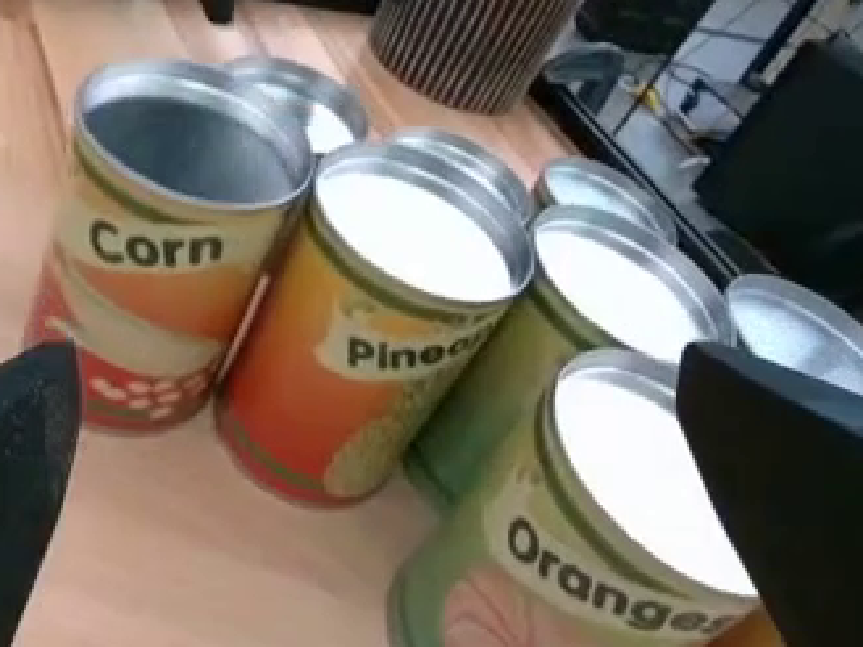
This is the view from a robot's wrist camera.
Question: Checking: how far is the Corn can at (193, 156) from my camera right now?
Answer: approx. 23.0 cm

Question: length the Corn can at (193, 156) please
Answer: approx. 11.5 cm

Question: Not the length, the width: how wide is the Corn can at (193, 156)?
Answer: approx. 5.7 cm

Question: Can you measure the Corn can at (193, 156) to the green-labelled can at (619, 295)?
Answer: approx. 13.1 cm

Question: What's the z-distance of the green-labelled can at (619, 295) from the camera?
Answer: approx. 25.2 cm

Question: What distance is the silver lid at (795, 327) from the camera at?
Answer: approx. 28.0 cm

